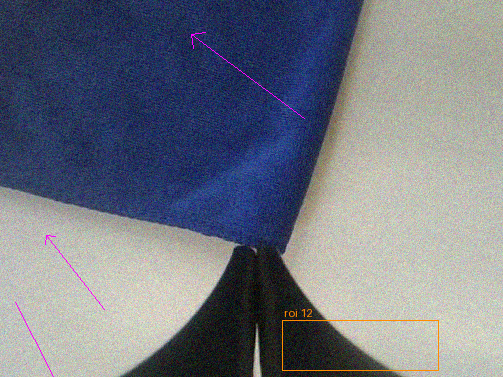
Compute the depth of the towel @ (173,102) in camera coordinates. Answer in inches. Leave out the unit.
7.5

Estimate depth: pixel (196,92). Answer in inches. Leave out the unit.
7.6

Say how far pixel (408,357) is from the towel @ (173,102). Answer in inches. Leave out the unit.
7.4

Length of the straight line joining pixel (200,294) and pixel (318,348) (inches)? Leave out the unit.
6.1

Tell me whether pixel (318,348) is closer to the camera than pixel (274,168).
Yes

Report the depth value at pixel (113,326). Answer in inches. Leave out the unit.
8.2

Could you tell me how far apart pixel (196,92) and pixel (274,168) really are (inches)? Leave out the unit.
2.1

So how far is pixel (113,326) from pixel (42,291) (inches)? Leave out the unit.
1.6

